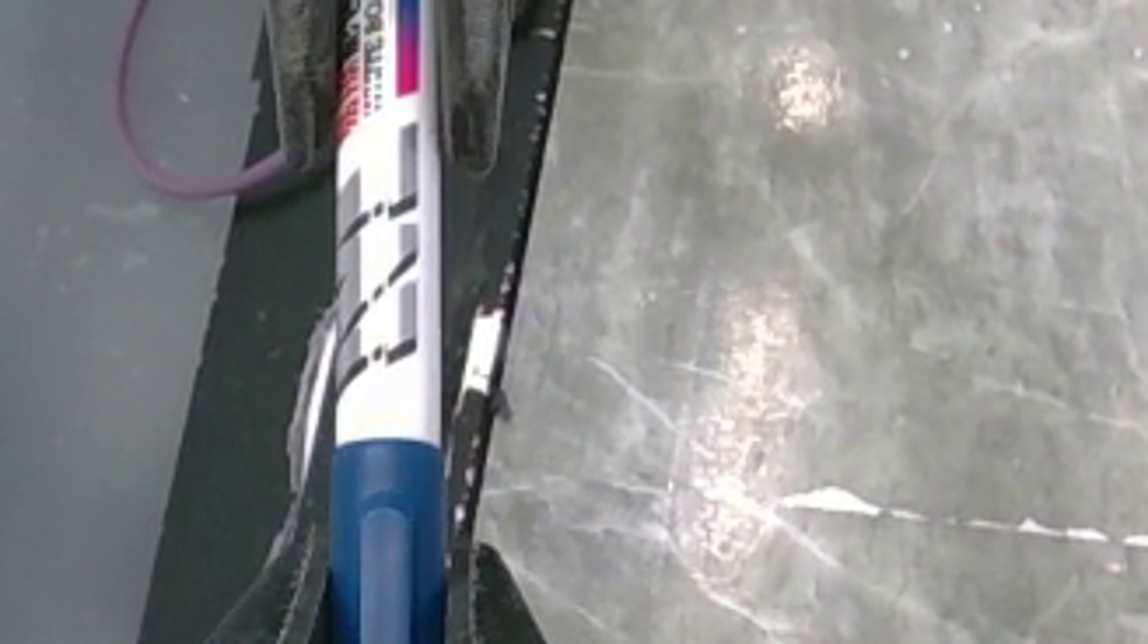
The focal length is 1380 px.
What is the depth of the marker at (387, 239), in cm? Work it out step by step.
True span ≈ 1.0 cm
Opposite edges: (337, 239), (439, 239)
Span in the image = 439 - 337 = 102 px
Distance from the camera = focal length * true span / span in the image = 1380 * 1.0 / 102 = 13.5 cm
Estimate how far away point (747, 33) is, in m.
0.465
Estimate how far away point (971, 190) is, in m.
0.422
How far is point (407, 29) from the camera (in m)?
0.136
